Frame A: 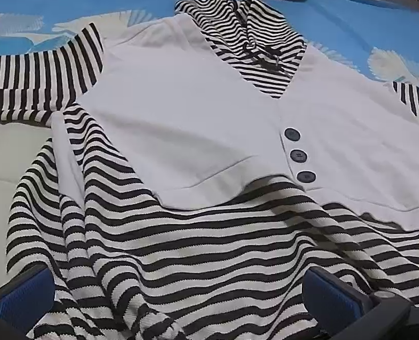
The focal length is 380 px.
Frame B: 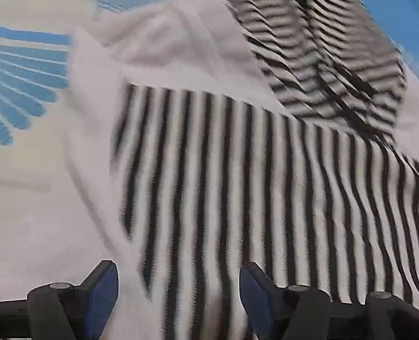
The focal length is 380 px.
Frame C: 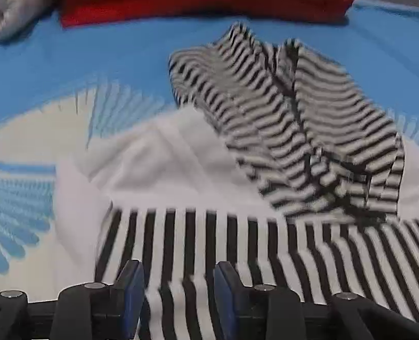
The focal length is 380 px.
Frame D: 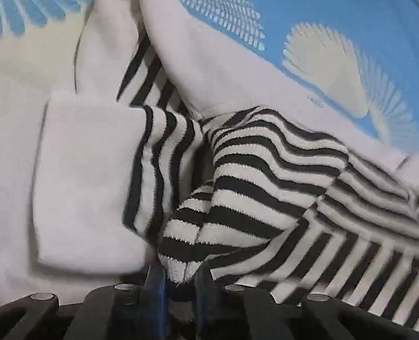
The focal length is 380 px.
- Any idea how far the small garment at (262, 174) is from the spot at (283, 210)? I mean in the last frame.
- around 0.02 metres
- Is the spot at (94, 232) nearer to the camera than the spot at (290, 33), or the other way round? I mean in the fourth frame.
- the spot at (94, 232)
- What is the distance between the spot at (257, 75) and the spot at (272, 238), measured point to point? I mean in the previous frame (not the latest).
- around 0.23 metres
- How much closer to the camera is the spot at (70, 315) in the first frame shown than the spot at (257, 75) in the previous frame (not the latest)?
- 0.21 metres
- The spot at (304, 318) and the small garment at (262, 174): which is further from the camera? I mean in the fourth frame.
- the small garment at (262, 174)
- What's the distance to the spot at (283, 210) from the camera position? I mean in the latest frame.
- around 0.18 metres
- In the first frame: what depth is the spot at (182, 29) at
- around 0.61 metres
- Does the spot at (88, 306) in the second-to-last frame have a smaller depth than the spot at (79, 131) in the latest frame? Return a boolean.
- true
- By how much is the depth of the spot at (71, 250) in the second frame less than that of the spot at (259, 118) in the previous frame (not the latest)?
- 0.18 metres
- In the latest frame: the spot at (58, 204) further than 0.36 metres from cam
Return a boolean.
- false
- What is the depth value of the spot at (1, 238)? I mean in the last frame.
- around 0.16 metres
